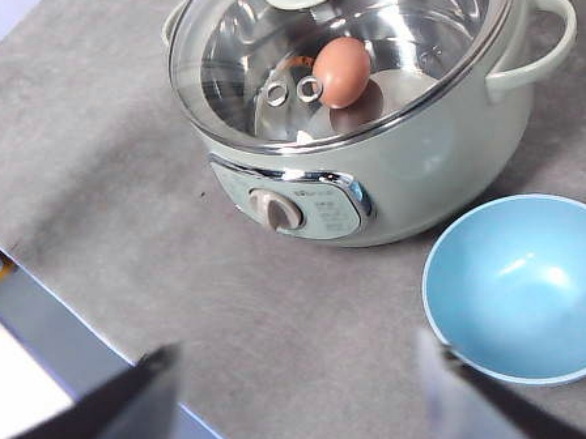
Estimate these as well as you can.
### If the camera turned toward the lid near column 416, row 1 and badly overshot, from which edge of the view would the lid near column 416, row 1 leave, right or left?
left

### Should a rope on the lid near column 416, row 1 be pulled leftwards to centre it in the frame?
yes

